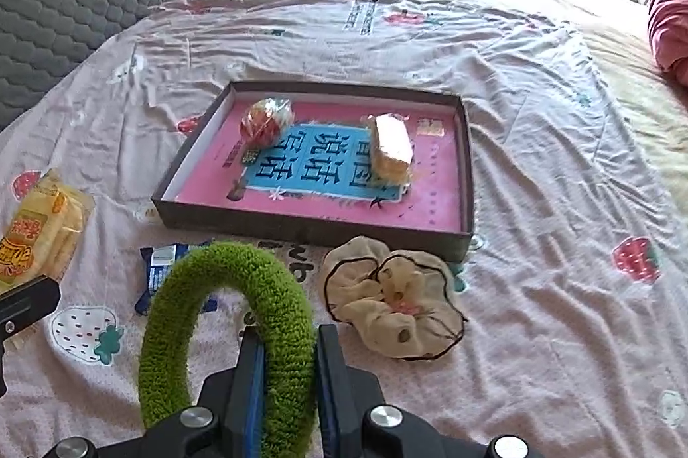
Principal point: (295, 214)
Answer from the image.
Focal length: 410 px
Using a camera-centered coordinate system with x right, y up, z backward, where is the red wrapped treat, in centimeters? [-2.9, 12.2, -42.7]
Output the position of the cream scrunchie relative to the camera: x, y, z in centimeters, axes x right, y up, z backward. [7.4, -4.5, -29.2]
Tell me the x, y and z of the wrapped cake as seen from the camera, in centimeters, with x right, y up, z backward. [10.0, 8.9, -40.1]
